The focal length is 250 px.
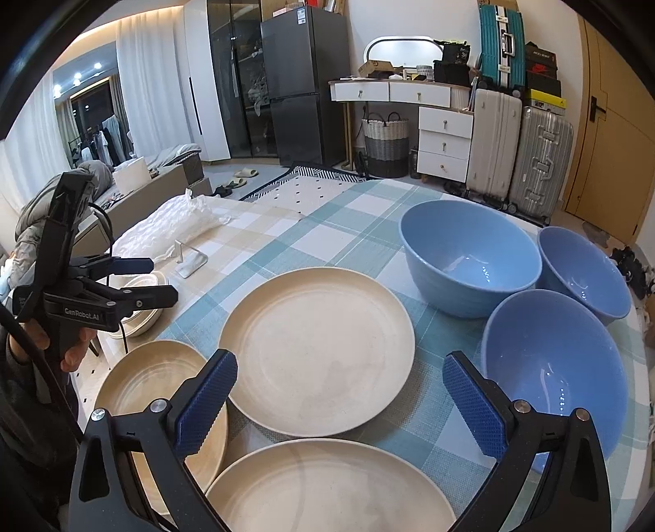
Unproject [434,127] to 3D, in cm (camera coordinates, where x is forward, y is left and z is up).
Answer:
(138.5, -65.8, 105.5)

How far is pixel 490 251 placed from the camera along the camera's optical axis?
311 mm

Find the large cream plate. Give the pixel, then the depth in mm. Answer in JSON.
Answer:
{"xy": [317, 352], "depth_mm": 266}

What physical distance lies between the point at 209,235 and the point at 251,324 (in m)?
0.43

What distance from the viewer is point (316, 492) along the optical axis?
0.16 metres

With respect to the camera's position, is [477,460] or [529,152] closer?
[477,460]

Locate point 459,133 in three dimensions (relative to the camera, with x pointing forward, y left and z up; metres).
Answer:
(1.310, -0.810, 0.990)

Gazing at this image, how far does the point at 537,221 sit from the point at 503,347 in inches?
69.92

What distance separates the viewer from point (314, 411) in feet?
0.72

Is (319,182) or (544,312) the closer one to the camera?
(544,312)

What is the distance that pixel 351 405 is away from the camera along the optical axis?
22.1cm

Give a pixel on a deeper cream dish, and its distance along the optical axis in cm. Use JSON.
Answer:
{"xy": [156, 385], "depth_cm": 22.6}

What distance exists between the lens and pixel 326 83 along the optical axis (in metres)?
1.57

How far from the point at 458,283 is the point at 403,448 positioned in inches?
6.30

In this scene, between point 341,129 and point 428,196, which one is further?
point 341,129

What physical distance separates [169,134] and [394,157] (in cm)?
309.3

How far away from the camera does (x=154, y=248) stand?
508 mm

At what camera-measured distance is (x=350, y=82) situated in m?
1.42

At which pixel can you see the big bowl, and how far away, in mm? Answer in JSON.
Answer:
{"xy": [471, 258], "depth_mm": 342}

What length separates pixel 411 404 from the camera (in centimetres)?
21.7
